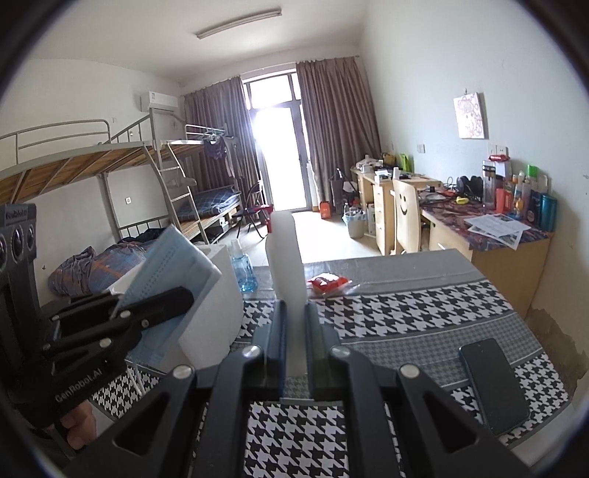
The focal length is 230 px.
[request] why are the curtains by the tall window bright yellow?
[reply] they aren't yellow, they're a dull brownish grey.
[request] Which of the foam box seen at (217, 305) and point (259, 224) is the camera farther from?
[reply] Point (259, 224).
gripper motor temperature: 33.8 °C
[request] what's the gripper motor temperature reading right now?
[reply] 33.8 °C
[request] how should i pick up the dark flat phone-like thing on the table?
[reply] grip it gently by its edges
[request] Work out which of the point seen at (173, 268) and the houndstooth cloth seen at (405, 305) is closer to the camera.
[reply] The point seen at (173, 268).
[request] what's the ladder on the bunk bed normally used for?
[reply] climbing up to the top bunk
